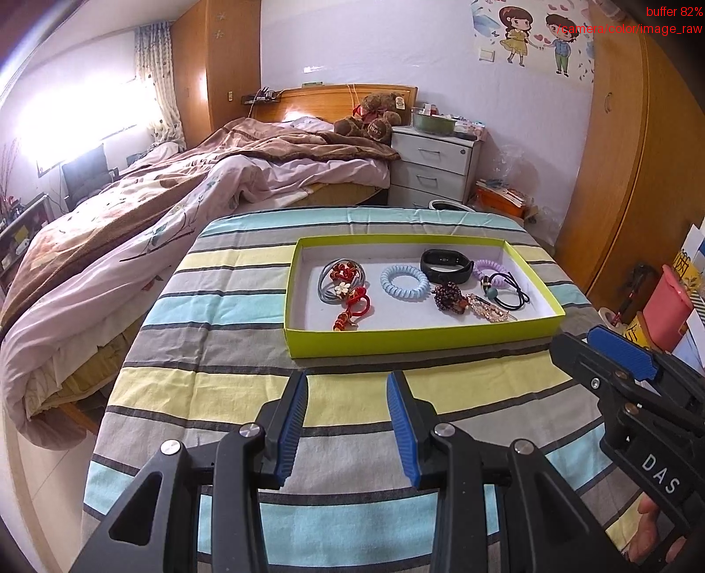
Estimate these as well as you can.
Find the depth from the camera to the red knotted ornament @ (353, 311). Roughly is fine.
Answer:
26 cm
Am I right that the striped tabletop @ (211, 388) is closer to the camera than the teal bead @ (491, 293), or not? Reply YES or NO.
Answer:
YES
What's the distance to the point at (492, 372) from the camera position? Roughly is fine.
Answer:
21 cm
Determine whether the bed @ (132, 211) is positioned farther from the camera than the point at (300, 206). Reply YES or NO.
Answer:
NO
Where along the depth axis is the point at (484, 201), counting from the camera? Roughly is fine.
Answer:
124 cm
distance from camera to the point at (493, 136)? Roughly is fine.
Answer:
118 cm
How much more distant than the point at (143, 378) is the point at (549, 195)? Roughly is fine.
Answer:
99 cm
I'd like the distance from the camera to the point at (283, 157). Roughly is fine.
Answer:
88 cm
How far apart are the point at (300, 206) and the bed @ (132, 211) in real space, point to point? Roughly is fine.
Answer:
57 cm
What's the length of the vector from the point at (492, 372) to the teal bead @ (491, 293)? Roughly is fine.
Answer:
10 cm
